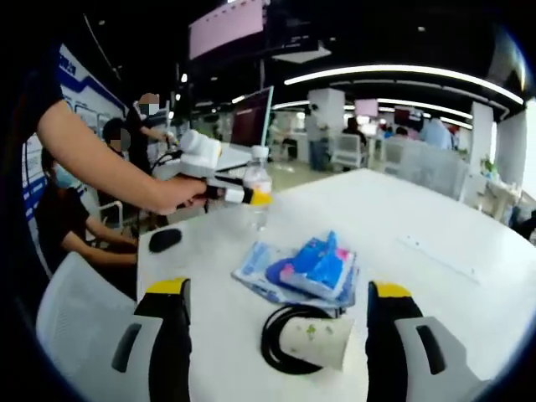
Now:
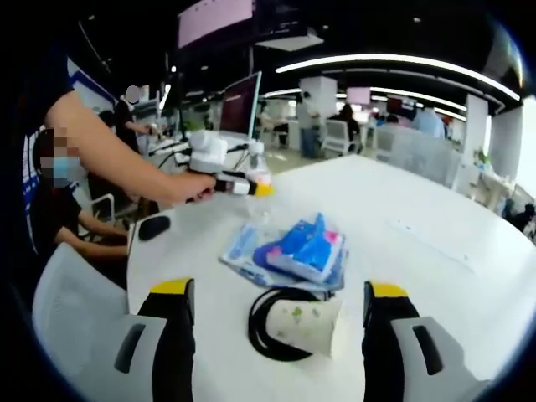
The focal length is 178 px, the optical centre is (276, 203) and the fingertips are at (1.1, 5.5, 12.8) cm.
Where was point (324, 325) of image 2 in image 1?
[337, 341]
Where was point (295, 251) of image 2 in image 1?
[308, 269]
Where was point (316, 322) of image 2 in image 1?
[329, 338]
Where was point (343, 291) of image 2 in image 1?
[354, 308]
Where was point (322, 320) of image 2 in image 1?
[335, 337]
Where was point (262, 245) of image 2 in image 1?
[274, 263]
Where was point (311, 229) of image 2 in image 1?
[323, 247]
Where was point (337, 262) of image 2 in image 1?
[348, 280]
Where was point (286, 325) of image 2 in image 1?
[300, 341]
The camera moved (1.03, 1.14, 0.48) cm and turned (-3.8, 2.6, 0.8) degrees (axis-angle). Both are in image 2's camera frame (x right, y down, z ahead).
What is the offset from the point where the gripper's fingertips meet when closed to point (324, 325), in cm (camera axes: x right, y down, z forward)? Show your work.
Same point in image 1: (337, 341)
Lens distortion: too large to triangulate
Estimated depth ~ 12.8 cm
Right of the camera ~ 4.4 cm
Down from the camera ~ 11.0 cm
From the fingertips = (right, down, depth) - fingertips = (4.4, 11.0, 12.8) - (1.1, 5.5, 12.8) = (3.3, 5.5, 0.0) cm
Would the fingertips close on that exact spot? no
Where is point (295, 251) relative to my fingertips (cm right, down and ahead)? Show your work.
Same point in image 1: (308, 269)
Lens distortion: small
Corrected for the turn = (308, 269) rotated by (3.8, -2.6, -0.8) degrees = (300, 255)
Disparity in x = 300 - 295 = 5 px, too small to triangulate
Estimated depth ~ 26.3 cm
Right of the camera ~ 2.9 cm
Down from the camera ~ 7.4 cm
From the fingertips = (right, down, depth) - fingertips = (2.9, 7.4, 26.3) - (1.1, 5.5, 12.8) = (1.8, 1.9, 13.5) cm
Would the fingertips close on that exact spot? no
